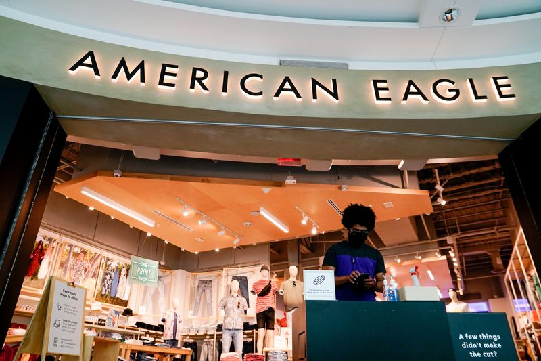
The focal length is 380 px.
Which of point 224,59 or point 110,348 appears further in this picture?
point 110,348

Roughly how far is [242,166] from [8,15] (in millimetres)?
4031

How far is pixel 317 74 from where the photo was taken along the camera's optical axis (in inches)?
152

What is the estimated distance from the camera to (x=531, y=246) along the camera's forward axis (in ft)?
11.8

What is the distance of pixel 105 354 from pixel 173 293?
679 cm

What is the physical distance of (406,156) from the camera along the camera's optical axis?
4133 millimetres

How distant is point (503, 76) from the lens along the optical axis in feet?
12.4

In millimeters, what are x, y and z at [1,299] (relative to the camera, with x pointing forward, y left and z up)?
(2818, 2015, -892)

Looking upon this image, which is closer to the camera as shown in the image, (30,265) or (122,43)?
(122,43)

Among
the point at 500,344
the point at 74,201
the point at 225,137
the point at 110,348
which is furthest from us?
the point at 74,201

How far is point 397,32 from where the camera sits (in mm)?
3812

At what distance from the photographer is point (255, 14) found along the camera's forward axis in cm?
376

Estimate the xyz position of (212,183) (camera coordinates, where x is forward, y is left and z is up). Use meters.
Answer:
(6.70, 1.04, -0.06)

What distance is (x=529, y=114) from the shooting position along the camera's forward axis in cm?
348

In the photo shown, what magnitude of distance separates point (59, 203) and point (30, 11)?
20.5ft

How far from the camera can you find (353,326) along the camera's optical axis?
216 centimetres

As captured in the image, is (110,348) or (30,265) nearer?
(110,348)

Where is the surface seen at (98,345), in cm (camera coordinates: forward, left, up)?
(491, 225, -214)

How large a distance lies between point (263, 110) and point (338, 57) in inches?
49.2

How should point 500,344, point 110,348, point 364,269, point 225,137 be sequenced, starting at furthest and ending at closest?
point 110,348
point 225,137
point 364,269
point 500,344

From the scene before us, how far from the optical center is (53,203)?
28.5 ft

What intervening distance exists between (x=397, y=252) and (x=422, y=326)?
9970 mm

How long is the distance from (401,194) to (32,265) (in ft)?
24.7
